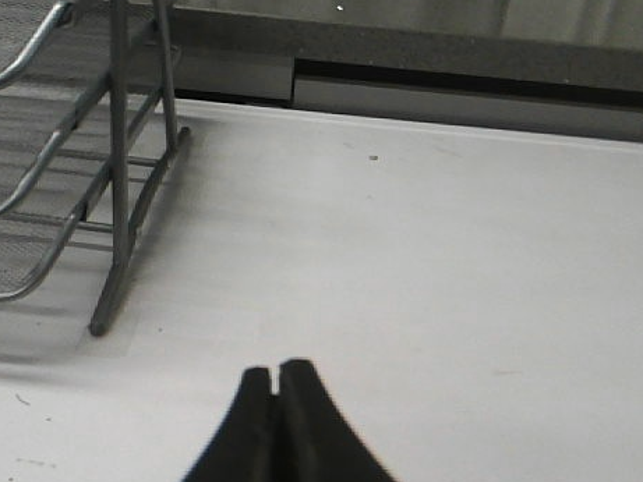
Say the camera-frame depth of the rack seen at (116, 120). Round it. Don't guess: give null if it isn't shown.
Around 40 cm
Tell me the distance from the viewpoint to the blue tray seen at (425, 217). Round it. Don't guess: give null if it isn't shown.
null
